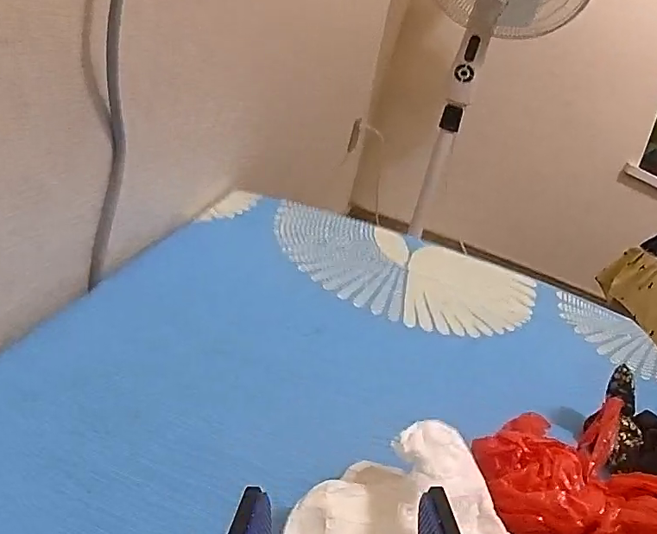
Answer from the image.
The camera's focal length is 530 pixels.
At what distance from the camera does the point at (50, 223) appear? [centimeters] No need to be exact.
Approx. 28 centimeters

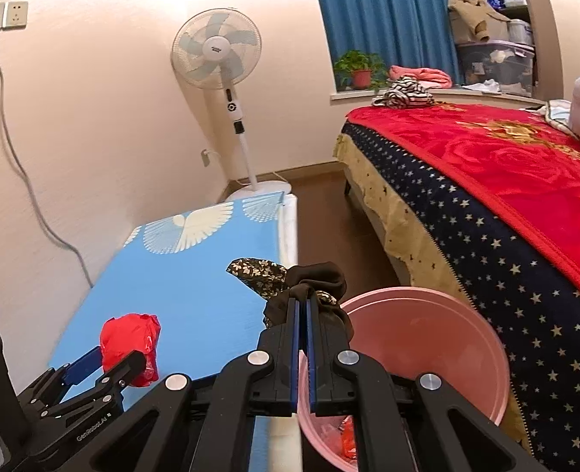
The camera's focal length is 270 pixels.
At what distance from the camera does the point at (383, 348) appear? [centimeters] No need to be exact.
Approx. 38 centimeters

